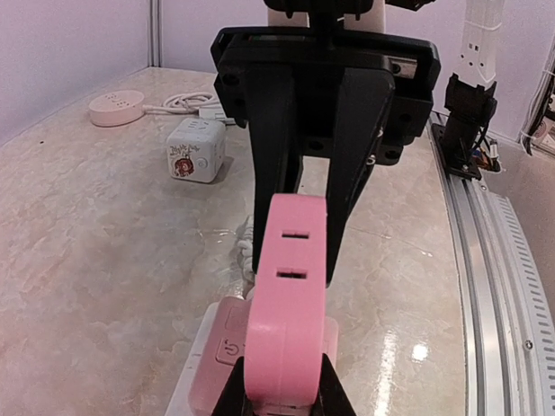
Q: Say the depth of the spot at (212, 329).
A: 13.3 cm
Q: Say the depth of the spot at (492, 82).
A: 41.4 cm
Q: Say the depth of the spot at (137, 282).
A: 25.0 cm
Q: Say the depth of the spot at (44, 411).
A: 14.8 cm
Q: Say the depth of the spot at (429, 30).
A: 59.0 cm
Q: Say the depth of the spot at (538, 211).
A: 40.6 cm
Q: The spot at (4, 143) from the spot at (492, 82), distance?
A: 86.7 cm
